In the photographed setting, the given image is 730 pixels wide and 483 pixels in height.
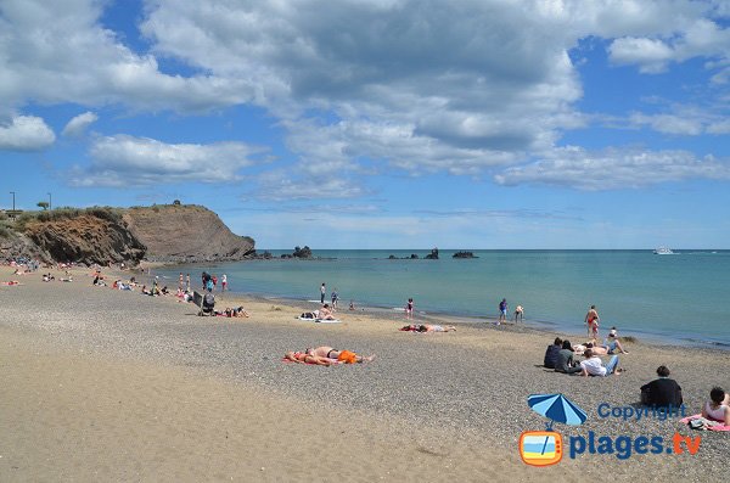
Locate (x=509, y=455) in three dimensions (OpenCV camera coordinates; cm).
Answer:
(198, 294, 788)

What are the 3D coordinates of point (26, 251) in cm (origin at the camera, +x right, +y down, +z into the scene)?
(-3371, 97, 5709)

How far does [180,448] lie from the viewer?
301 inches

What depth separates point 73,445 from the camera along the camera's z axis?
7500 millimetres

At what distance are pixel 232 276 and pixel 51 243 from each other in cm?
1983

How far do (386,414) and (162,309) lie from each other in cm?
1856

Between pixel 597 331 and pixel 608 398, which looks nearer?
pixel 608 398

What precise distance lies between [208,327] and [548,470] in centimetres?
1525

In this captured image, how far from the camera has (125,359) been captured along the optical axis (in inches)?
531

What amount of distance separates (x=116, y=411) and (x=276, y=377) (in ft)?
12.7

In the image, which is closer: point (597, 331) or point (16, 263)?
point (597, 331)

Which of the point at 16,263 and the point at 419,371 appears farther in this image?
the point at 16,263

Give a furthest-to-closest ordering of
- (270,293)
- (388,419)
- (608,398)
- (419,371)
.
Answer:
(270,293)
(419,371)
(608,398)
(388,419)

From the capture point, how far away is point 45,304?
25281mm

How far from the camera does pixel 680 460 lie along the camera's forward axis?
7871mm

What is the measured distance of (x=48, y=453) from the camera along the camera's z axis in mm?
7168

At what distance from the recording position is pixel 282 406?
32.7 feet

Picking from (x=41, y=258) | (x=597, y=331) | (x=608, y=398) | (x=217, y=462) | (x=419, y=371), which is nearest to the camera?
(x=217, y=462)

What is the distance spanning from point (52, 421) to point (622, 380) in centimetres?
1180

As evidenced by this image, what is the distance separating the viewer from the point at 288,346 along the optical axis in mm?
16938

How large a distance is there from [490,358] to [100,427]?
11.0m

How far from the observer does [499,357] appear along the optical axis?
16.7 meters

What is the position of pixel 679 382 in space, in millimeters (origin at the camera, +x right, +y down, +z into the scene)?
(7454, 3345, 13602)
